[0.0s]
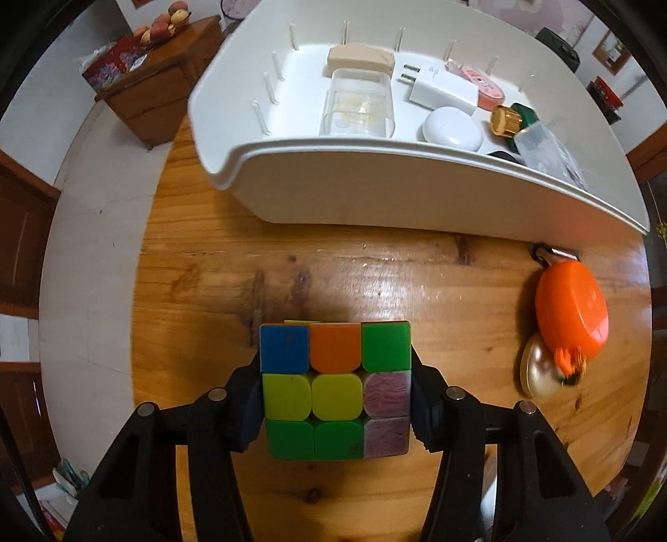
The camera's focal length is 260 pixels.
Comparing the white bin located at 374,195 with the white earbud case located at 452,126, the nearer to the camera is the white bin.
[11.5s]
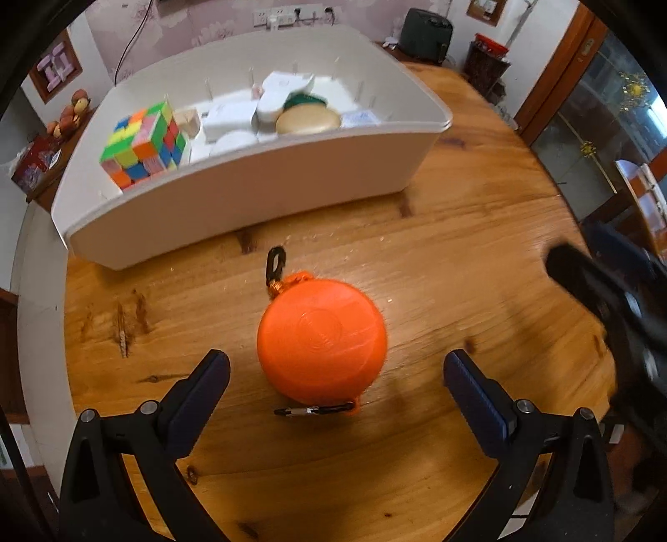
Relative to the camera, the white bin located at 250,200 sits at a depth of 6.2 inches.
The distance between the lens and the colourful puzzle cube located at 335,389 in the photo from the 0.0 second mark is 3.4 inches.
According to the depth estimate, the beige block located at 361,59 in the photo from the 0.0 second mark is 6.2 inches from the camera.
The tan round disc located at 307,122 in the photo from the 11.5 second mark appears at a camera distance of 6.8 inches.
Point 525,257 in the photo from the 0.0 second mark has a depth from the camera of 6.1 inches.
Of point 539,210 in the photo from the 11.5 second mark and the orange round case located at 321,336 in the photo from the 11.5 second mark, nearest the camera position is the orange round case located at 321,336 in the photo from the 11.5 second mark.
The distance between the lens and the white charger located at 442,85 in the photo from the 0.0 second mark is 5.9 inches.
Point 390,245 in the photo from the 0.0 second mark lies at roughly 6.1 inches from the camera.
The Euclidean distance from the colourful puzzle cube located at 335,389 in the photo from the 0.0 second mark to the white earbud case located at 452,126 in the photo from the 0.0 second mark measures 7.3 inches.
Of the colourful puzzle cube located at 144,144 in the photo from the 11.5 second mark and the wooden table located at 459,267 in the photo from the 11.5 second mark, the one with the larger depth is the wooden table.
